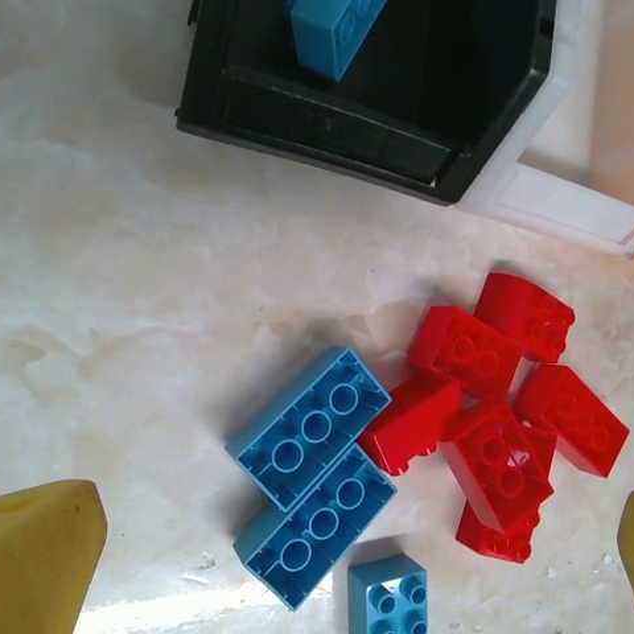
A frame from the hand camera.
In the pointing direction, the distance still to close between the jaws and the black plastic bin at x=444, y=73 is 0.19 m.
The straight-line distance between the gripper tips and the small blue lego at x=388, y=588 is 0.16 m.
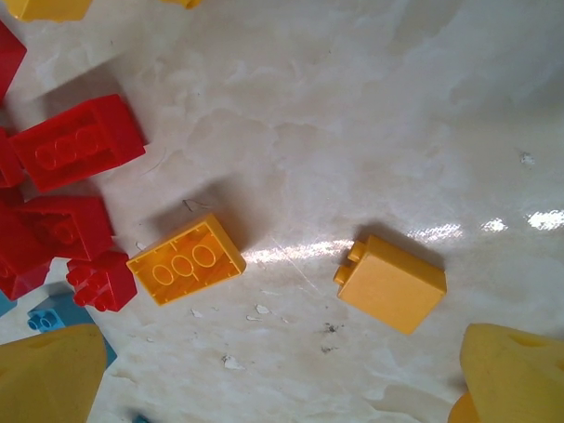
In the pointing direction, the distance still to close between the jaws and the orange-yellow lego brick at x=201, y=257 is 0.08 m.
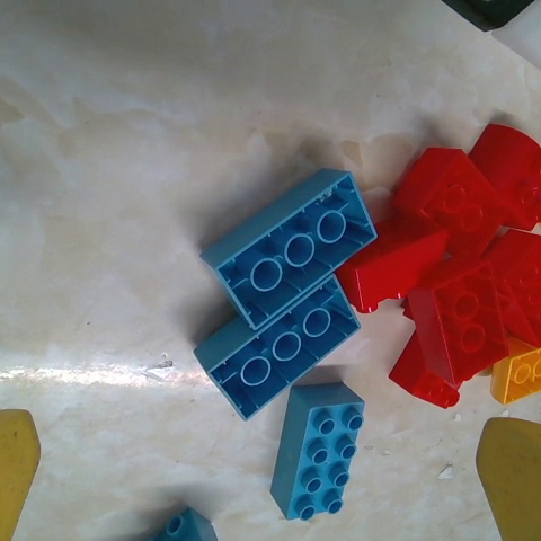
In the pointing direction, the distance still to close between the jaws and the small blue lego at x=324, y=417 is 0.08 m.
